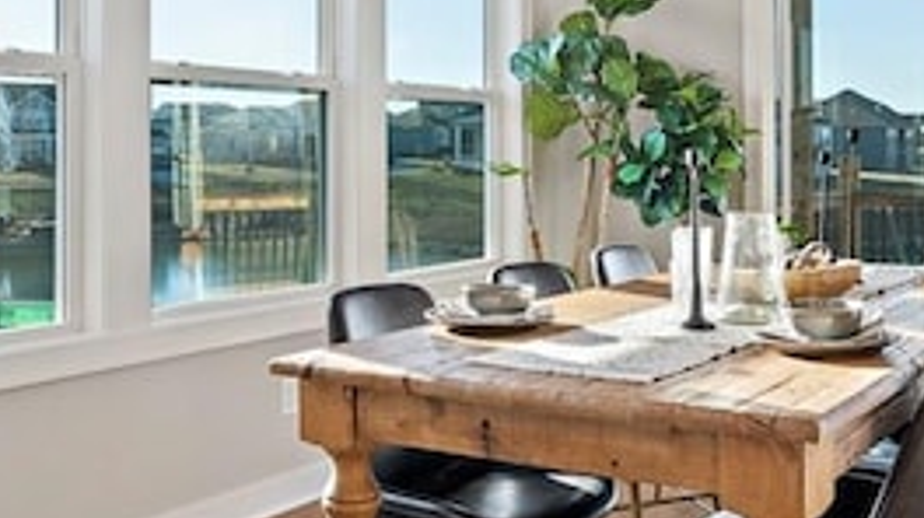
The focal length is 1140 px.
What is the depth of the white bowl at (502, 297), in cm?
242.6
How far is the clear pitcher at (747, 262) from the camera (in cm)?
236.7
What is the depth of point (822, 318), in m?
2.13
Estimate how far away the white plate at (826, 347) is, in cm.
211.5
